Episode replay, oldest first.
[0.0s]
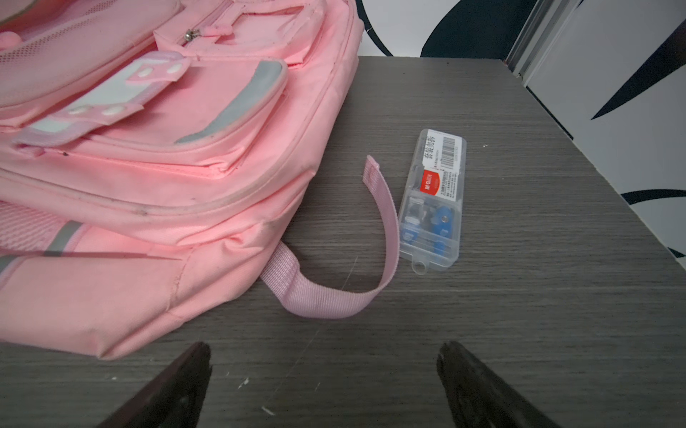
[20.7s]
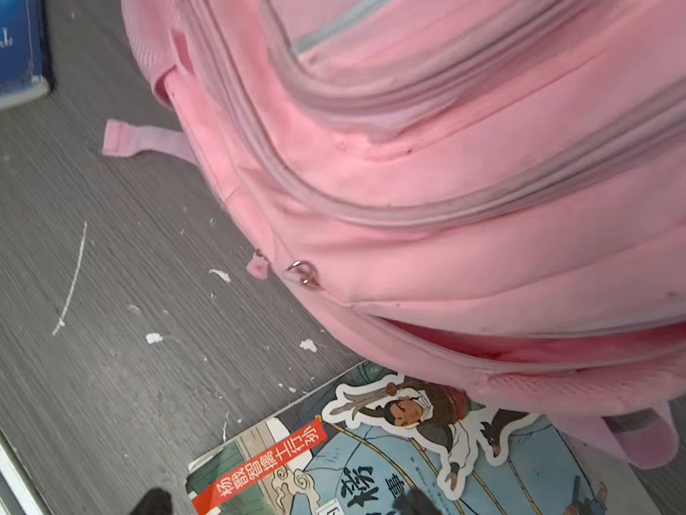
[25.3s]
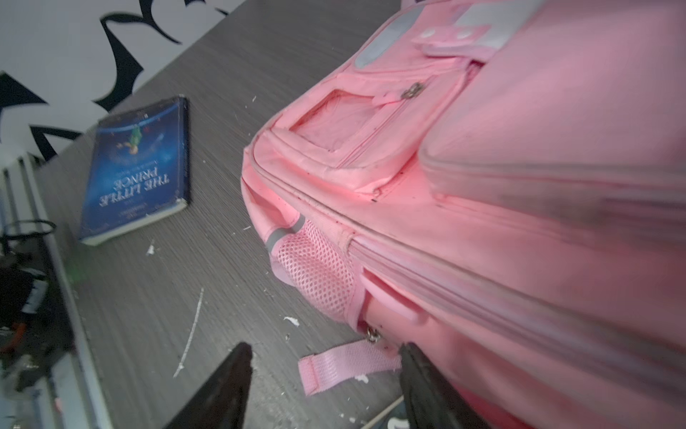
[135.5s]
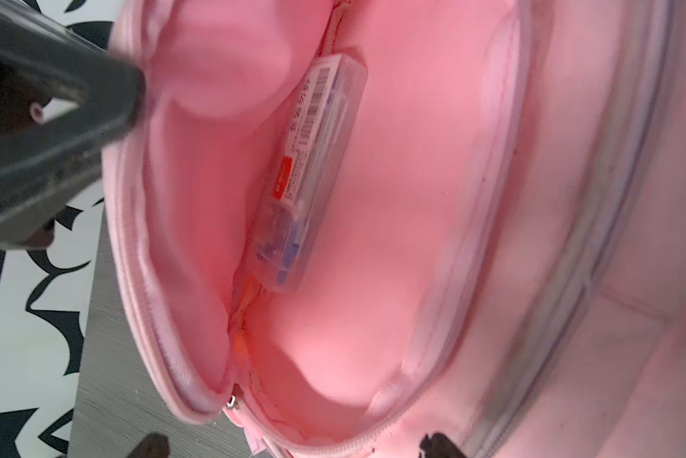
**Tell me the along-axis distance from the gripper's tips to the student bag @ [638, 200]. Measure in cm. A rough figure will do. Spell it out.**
three centimetres

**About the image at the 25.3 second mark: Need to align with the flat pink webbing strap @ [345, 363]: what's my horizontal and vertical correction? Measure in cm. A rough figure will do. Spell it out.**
two centimetres right / eleven centimetres down

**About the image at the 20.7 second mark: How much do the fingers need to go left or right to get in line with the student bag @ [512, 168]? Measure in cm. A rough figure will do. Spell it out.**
eight centimetres right

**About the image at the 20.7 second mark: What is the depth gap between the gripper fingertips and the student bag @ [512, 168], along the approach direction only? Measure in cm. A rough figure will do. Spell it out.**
eight centimetres

